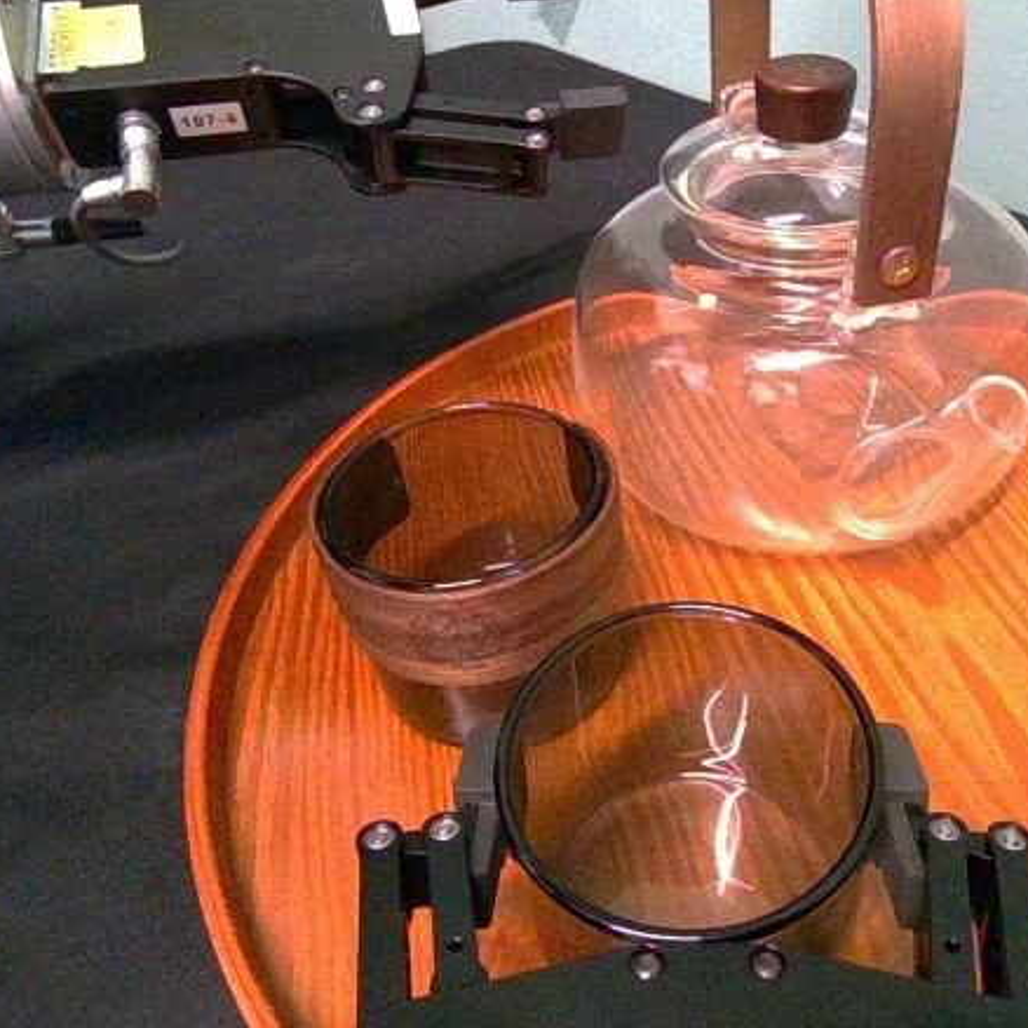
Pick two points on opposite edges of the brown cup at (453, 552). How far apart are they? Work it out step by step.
Real size ~ 7.3 cm
Edge pixels: (362, 643), (581, 428)
Size in the image = sqrt((581 - 362)**2 + (643 - 428)**2) = 307 px
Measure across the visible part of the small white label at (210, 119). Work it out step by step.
Real size ~ 1.9 cm
Edge pixels: (173, 124), (245, 116)
Size in the image = sqrt((245 - 173)**2 + (124 - 116)**2) = 72 px
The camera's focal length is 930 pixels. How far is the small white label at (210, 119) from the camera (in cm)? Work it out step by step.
Depth = focal length * real size / size in the image = 930 * 1.9 / 72 = 24.5 cm
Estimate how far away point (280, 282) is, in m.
0.445
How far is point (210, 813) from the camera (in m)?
0.204
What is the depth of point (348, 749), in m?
0.230
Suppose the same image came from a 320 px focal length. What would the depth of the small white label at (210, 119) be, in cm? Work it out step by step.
Depth = focal length * real size / size in the image = 320 * 1.9 / 72 = 8.4 cm
